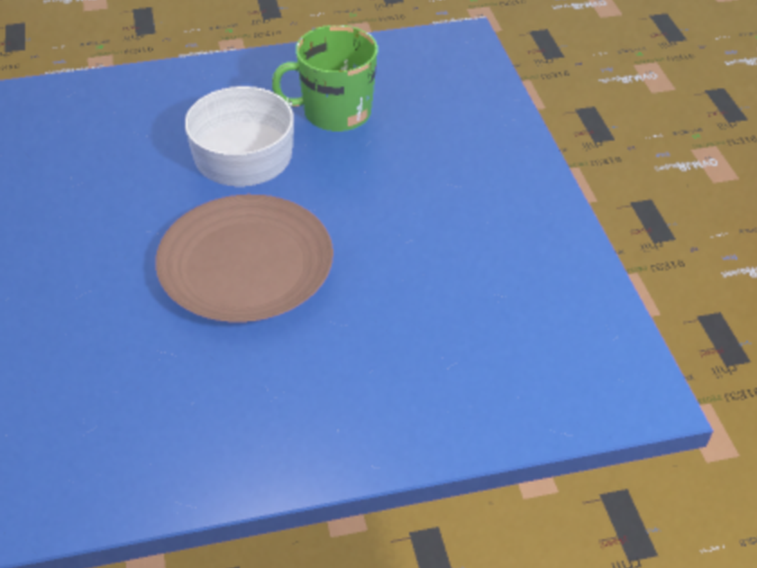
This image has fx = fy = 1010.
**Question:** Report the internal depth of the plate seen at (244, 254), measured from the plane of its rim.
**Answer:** 0.5 inches

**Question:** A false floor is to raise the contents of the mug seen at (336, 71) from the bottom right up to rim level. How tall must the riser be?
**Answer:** 3.3 inches

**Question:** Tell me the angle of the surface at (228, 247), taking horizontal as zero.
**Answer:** 0 degrees

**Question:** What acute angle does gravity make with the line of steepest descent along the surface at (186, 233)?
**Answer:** 65 degrees

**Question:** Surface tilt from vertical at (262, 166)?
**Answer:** 5 degrees

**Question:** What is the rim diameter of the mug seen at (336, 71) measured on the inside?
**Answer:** 3.5 inches

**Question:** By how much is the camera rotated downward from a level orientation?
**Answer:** 48 degrees

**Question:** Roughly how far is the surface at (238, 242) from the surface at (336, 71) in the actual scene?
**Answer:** 11.4 inches

